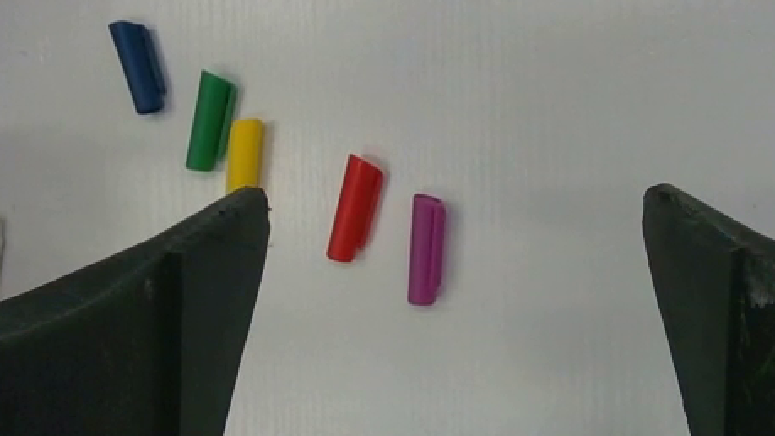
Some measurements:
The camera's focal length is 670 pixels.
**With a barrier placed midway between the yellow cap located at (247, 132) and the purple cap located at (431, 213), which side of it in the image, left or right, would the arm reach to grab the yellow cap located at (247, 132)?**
left

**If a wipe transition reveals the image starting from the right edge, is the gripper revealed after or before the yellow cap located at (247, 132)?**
before

